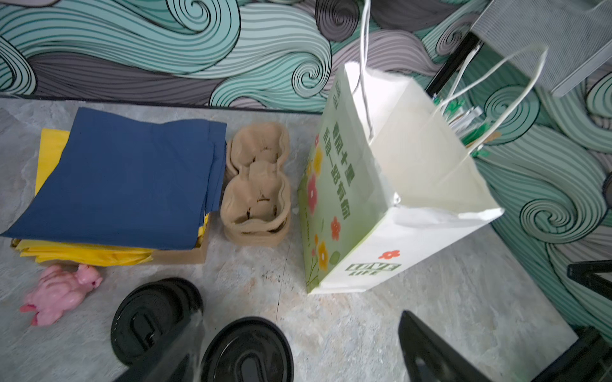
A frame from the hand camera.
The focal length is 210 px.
(1) To stop the pink toy at (60,293) from being pushed sideways into the black sip lid at (246,350), which side of the pink toy at (60,293) should a stopper go on, right or left, as the camera sees it?
1. left
2. right
Solution: 2.
(2) A sideways reach starts at the pink toy at (60,293) and ends at the black sip lid at (246,350). Which image direction is that, right or left?
1. left
2. right
Solution: 2.
